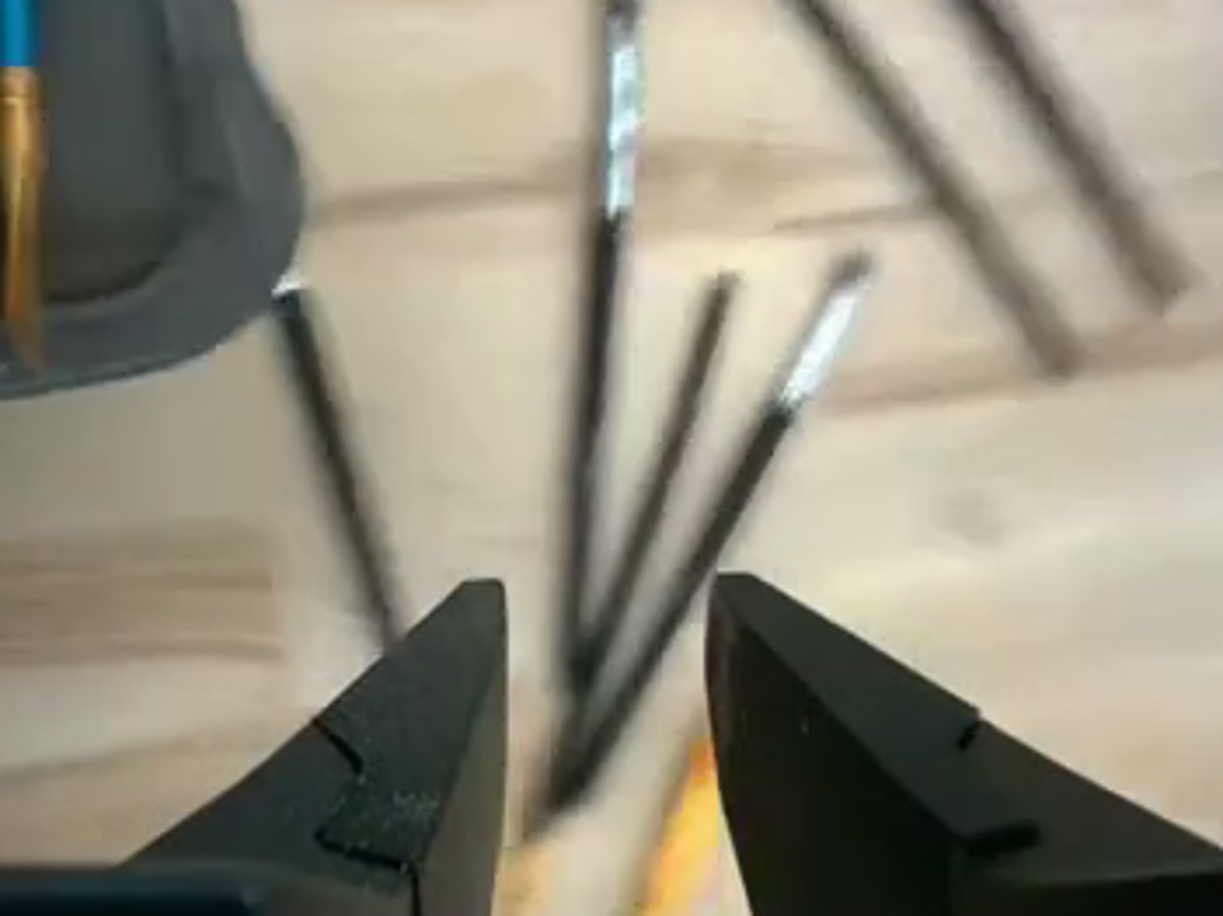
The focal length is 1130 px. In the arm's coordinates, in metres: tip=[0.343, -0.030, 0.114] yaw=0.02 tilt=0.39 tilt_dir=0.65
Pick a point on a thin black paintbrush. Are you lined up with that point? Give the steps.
Thin black paintbrush: at (290, 304)
Where the gripper would land: (358, 444)
Gap right in the picture: about -0.013 m
Gap up in the picture: about 0.028 m
Picture right, in the arm's axes = (cos(yaw), sin(yaw)) = (cos(0.02), sin(0.02)) = (1.000, 0.020)
Picture up, in the arm's axes = (-sin(yaw), cos(yaw)) = (-0.020, 1.000)
Move = gap right * picture right + gap up * picture up = -0.013 * (1.000, 0.020) + 0.028 * (-0.020, 1.000) = (-0.014, 0.028) m
Target = tip + move = (0.343, -0.030) + (-0.014, 0.028) = (0.329, -0.002) m
Distance to move = sqrt((-0.014)^2 + 0.028^2) = 0.031 m
Lined up (within 0.02 m)? 0.031 >= 0.02, so no
